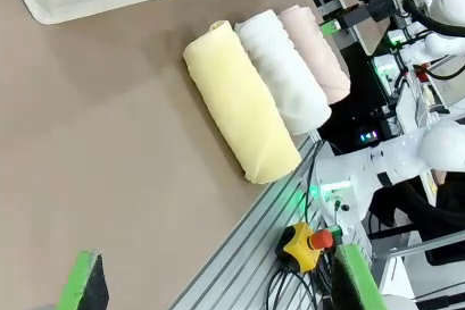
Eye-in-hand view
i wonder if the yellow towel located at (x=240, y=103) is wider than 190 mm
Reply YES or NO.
NO
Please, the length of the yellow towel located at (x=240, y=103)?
206 mm
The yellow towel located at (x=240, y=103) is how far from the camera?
518 mm
